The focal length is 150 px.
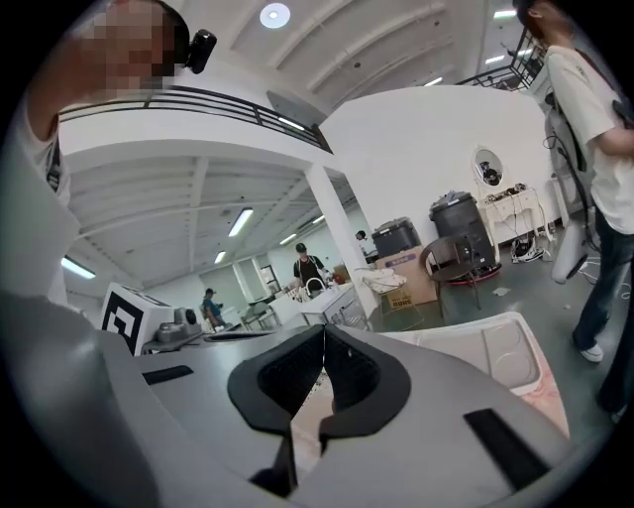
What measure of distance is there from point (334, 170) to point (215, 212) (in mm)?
2177

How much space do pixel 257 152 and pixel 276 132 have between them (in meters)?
0.56

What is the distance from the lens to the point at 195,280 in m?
4.07

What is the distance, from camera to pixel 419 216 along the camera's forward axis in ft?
6.60

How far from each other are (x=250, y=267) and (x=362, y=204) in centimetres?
440.3

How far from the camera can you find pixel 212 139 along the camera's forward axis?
90.5 centimetres

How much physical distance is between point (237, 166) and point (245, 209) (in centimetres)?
77.9

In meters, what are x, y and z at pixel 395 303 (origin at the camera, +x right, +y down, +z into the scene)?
(0.911, 0.612, 1.684)

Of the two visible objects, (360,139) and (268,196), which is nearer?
(360,139)

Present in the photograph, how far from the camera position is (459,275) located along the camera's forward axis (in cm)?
98.9

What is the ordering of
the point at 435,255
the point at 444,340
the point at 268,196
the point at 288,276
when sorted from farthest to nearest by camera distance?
the point at 288,276 → the point at 268,196 → the point at 435,255 → the point at 444,340

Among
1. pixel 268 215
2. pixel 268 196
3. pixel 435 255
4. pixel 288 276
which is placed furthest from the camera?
pixel 288 276

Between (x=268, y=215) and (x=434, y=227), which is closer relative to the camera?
(x=434, y=227)

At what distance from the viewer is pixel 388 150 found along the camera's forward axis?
2.00m

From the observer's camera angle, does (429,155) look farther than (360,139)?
No

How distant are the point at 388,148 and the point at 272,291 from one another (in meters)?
5.19

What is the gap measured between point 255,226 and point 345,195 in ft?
9.43

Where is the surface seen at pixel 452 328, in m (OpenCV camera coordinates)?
(0.394, 0.228, 0.338)

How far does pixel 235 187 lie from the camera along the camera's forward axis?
1951 mm

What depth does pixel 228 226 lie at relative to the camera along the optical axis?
2963 millimetres

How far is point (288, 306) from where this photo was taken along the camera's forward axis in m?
4.08

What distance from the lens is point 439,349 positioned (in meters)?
0.31

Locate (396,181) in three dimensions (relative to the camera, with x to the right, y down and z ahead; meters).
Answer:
(1.175, -1.128, 2.073)
